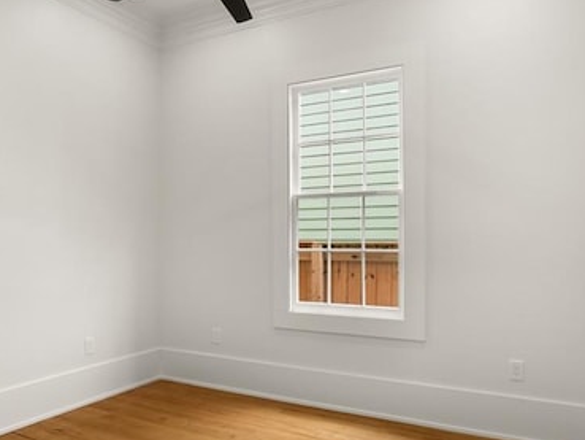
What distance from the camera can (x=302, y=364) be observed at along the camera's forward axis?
3731 millimetres

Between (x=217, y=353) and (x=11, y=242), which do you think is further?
(x=217, y=353)

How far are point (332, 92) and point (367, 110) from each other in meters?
0.33

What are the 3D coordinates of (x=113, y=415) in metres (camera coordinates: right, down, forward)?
(-1.26, 1.37, 3.33)

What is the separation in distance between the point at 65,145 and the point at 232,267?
62.4 inches

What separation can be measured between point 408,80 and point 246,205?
1517 mm

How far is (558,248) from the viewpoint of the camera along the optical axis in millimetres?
3076

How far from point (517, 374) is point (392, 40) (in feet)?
7.63

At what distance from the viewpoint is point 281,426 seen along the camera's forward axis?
10.5 feet

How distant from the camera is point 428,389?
330cm

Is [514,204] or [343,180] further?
[343,180]

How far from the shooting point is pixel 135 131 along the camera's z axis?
13.7ft

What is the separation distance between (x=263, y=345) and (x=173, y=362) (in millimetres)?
931

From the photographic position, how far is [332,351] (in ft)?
11.9

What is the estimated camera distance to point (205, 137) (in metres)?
4.23

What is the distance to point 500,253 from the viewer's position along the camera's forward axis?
10.5ft

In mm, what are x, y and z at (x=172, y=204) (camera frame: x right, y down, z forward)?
(-1084, -139, 4357)

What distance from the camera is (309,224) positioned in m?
3.89

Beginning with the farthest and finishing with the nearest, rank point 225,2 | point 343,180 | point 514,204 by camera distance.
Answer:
point 343,180 → point 514,204 → point 225,2

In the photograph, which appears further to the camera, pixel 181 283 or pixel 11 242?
pixel 181 283

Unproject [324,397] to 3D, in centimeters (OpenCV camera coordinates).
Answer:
(22, 131, 361)

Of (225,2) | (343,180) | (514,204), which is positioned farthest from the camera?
(343,180)

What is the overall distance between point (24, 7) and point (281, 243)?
244cm
